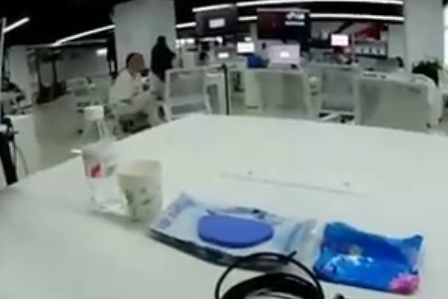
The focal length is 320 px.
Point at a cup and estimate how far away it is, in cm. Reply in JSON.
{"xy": [139, 176], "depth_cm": 46.2}
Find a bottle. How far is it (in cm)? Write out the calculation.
Location: (98, 153)
Endpoints: (91, 105), (107, 210)
Span in pixels = √((107 − 91)² + (210 − 105)²) = 106 px
Actual span ≈ 17.8 cm
Distance = focal length × actual span / span in pixels = 320 × 17.8 / 106 = 53.7 cm
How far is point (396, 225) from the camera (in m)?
0.428
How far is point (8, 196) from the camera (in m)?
0.630
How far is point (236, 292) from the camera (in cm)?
32.2
